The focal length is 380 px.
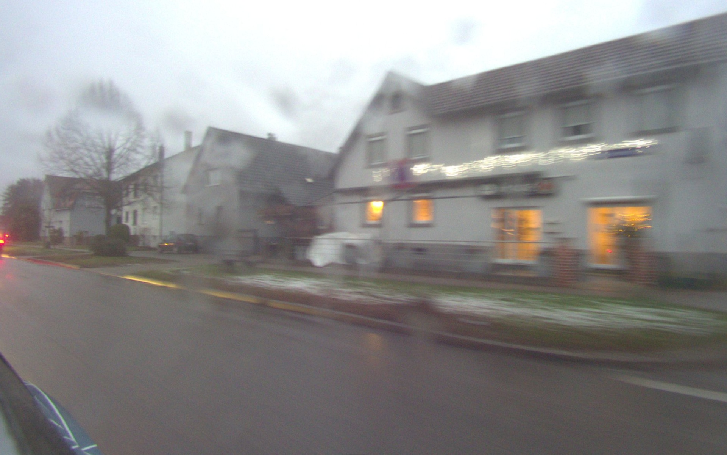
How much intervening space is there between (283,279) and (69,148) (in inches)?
670

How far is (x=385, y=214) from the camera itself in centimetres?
1801

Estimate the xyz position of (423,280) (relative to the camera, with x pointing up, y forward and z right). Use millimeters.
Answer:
(-1562, 11270, 1945)

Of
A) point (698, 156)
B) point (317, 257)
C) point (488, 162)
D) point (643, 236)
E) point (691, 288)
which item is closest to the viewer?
point (691, 288)

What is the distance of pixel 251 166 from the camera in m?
27.2

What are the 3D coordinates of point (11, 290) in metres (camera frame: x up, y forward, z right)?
(-1.60, 9.66, -8.84)

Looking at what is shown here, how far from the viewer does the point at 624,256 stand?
12312 mm

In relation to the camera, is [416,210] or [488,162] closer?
[488,162]

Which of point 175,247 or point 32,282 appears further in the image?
point 175,247

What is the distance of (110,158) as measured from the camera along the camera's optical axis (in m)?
23.1

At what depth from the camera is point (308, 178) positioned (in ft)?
100

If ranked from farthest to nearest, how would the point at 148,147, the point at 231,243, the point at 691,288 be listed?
1. the point at 231,243
2. the point at 148,147
3. the point at 691,288

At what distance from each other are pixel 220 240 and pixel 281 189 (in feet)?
18.4

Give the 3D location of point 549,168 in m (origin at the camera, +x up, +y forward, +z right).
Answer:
(2.03, 13.65, 6.94)

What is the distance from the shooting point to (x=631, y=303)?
656 centimetres

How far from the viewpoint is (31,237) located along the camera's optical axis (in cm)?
5642

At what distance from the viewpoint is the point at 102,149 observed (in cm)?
2353

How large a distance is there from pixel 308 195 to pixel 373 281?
1862 cm

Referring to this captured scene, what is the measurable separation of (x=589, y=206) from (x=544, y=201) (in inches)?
55.7

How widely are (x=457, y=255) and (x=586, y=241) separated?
468 cm

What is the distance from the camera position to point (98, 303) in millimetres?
8182

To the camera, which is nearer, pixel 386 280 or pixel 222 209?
pixel 386 280

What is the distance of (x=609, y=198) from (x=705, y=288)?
378 centimetres
